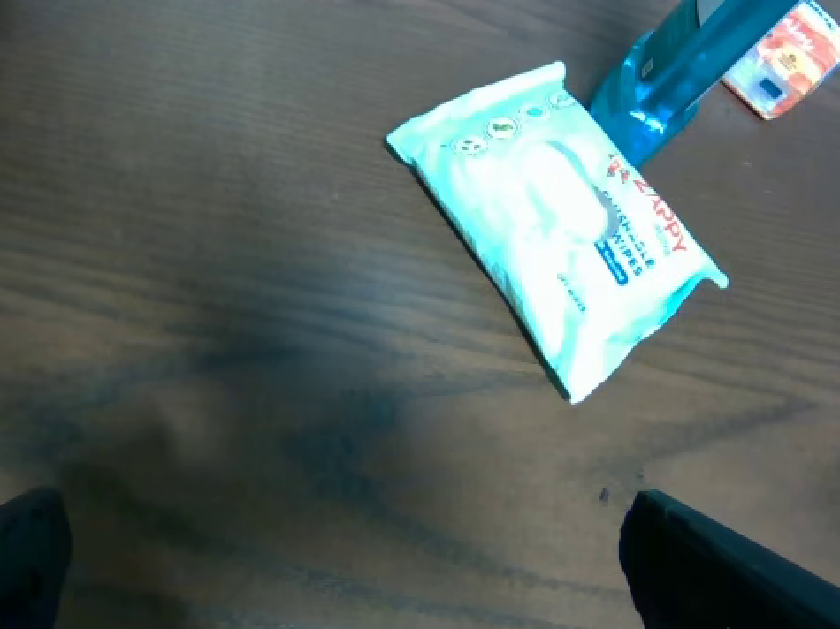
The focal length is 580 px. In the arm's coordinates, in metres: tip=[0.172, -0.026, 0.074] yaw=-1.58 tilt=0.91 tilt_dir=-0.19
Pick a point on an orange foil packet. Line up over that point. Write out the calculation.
Orange foil packet: pixel (787, 64)
Where the gripper would land: (271, 548)
Offset right in the image ≈ 0.251 m
Offset up in the image ≈ 0.238 m
Image right, in the arm's axes = (cos(yaw), sin(yaw)) = (cos(-1.58), sin(-1.58)) = (-0.009, -1.000)
Image up, in the arm's axes = (-sin(yaw), cos(yaw)) = (1.000, -0.009)
Move = offset right × image right + offset up × image up = 0.251 × (-0.009, -1.000) + 0.238 × (1.000, -0.009) = (0.236, -0.253) m
Target = tip + move = (0.172, -0.026) + (0.236, -0.253) = (0.408, -0.279) m
Length of the move = √(0.236² + (-0.253)²) = 0.346 m
Lined up before moving (within 0.02 m)? 0.346 ≥ 0.02, so no
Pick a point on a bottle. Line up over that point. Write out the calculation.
Bottle: pixel (653, 89)
Where the gripper would land: (271, 548)
Offset right in the image ≈ 0.146 m
Offset up in the image ≈ 0.183 m
Image right, in the arm's axes = (cos(yaw), sin(yaw)) = (cos(-1.58), sin(-1.58)) = (-0.009, -1.000)
Image up, in the arm's axes = (-sin(yaw), cos(yaw)) = (1.000, -0.009)
Move = offset right × image right + offset up × image up = 0.146 × (-0.009, -1.000) + 0.183 × (1.000, -0.009) = (0.182, -0.148) m
Target = tip + move = (0.172, -0.026) + (0.182, -0.148) = (0.354, -0.174) m
Length of the move = √(0.182² + (-0.148)²) = 0.235 m
Lined up before moving (within 0.02 m)? 0.235 ≥ 0.02, so no
